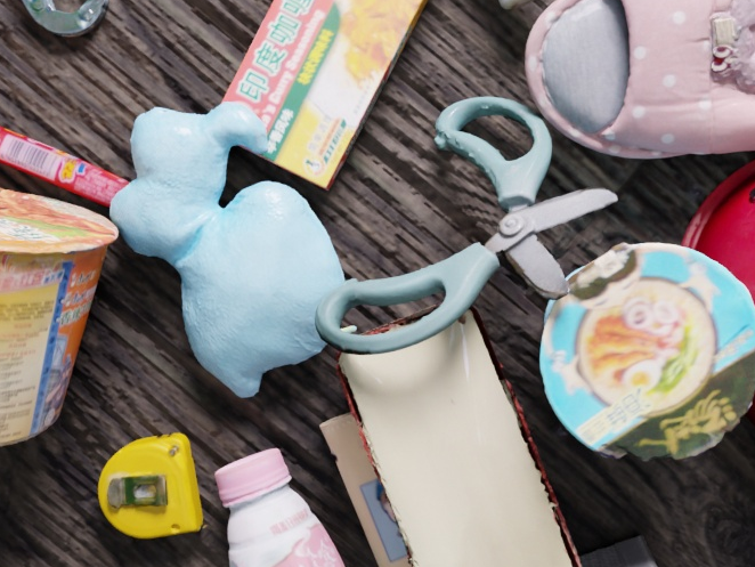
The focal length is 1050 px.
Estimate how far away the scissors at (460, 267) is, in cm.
56.2
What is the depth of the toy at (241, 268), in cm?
59.5
